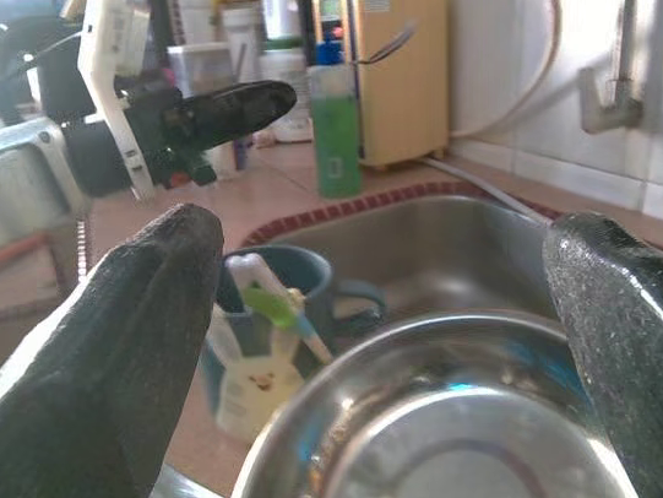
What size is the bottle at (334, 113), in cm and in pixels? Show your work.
Physical size ~ 20.1 cm
Edges: (327, 42), (343, 197)
Apparent size = sqrt((343 - 327)**2 + (197 - 42)**2) = 156 px
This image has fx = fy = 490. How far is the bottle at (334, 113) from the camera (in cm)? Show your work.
Distance = focal length * physical size / apparent size = 490 * 20.1 / 156 = 63.1 cm
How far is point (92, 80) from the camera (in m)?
0.266
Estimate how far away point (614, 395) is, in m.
0.074
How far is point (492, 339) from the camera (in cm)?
20.4
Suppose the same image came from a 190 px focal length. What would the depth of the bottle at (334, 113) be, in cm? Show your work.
Distance = focal length * physical size / apparent size = 190 * 20.1 / 156 = 24.5 cm
